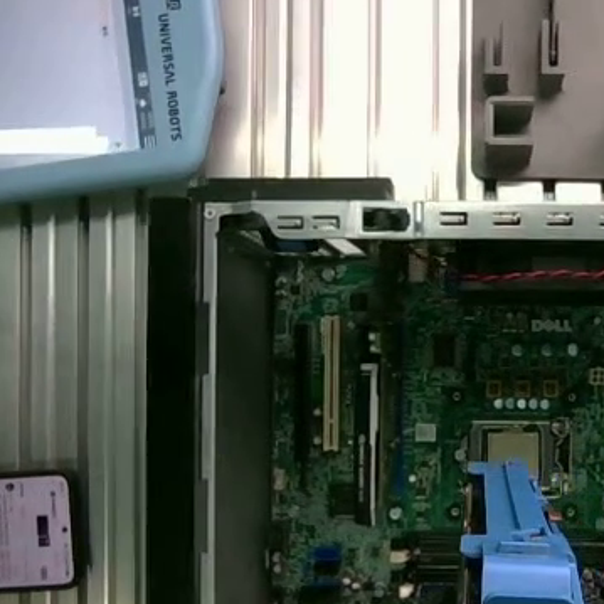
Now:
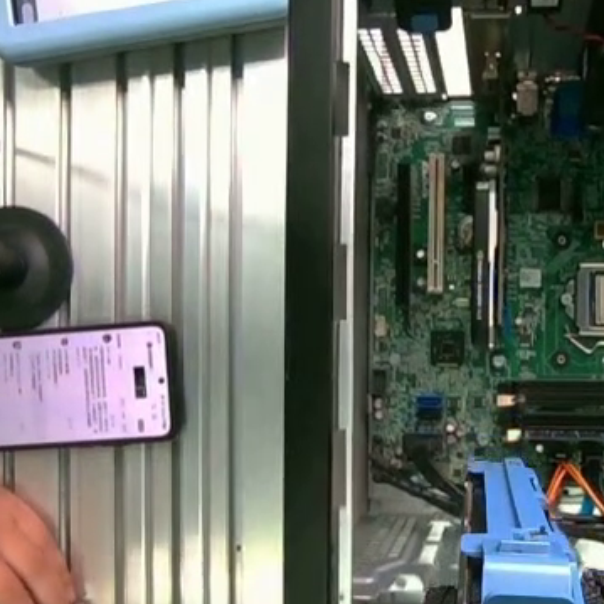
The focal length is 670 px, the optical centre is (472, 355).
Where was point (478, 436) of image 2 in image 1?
[376, 585]
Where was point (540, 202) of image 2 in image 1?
[435, 359]
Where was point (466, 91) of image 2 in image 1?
[362, 253]
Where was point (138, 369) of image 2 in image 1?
[41, 518]
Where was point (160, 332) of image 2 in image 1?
[64, 481]
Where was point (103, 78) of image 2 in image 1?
[8, 228]
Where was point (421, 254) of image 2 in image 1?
[317, 412]
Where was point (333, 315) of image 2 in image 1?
[194, 550]
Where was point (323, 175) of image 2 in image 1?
[183, 416]
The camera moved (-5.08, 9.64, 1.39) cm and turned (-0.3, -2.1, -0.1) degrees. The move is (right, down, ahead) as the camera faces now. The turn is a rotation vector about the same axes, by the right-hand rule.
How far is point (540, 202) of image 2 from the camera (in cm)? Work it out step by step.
Same point in image 1: (435, 359)
Lens distortion: small
Without the rotation = (435, 359) rotated by (0.3, 2.1, 0.1) degrees = (460, 355)
Disparity in y = 355 − 202 = 153 px
Pixels from centre = 355 − 355 = 0 px
Depth = (focal length × move down − pixels from centre × move ahead) ÷ disparity = (670 × 9.64 − 0 × 1.39) ÷ 153 = (6458.8 − 0) ÷ 153 = 6458.8 ÷ 153 = 42.2 cm
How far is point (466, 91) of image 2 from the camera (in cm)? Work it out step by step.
Same point in image 1: (362, 253)
Lens distortion: small
Without the rotation = (362, 253) rotated by (0.3, 2.1, 0.1) degrees = (387, 250)
Disparity in y = 250 − 91 = 159 px
Pixels from centre = 250 − 355 = -105 px
Depth = (focal length × move down − pixels from centre × move ahead) ÷ disparity = (670 × 9.64 − (-105) × 1.39) ÷ 159 = (6458.8 − (-145.95)) ÷ 159 = 6604.75 ÷ 159 = 41.5 cm
